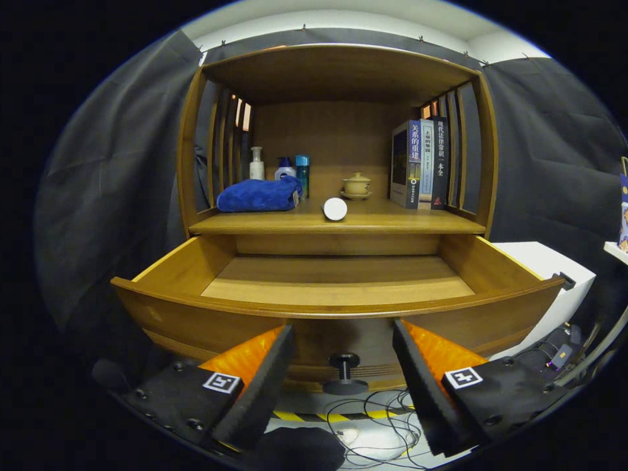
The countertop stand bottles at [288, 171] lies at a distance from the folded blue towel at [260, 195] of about 0.21 meters.
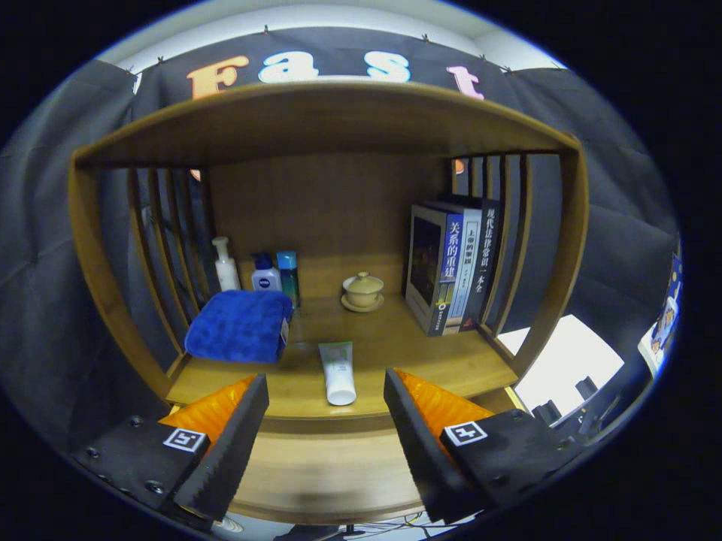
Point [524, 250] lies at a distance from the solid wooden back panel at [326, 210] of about 0.40 meters.
